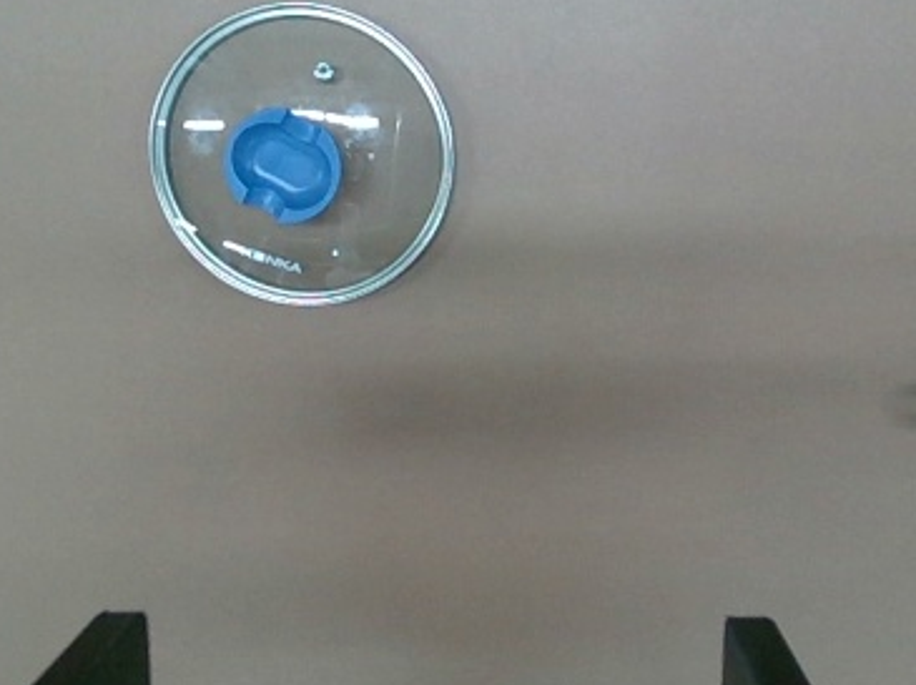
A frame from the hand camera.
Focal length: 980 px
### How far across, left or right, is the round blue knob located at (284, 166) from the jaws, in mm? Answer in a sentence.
The left/right displacement of the round blue knob located at (284, 166) relative to the tool tip is 102 mm left.

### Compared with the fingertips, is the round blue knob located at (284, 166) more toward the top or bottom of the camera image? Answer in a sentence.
The round blue knob located at (284, 166) is closer to the top edge than the fingertips.

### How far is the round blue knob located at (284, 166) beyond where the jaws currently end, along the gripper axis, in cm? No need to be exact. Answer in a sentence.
For the fingertips to be even with the round blue knob located at (284, 166), the arm must advance 34 cm.

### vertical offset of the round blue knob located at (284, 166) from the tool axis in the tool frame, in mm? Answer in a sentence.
In gripper coordinates, the vertical correction needed to align with the round blue knob located at (284, 166) is 84 mm up.

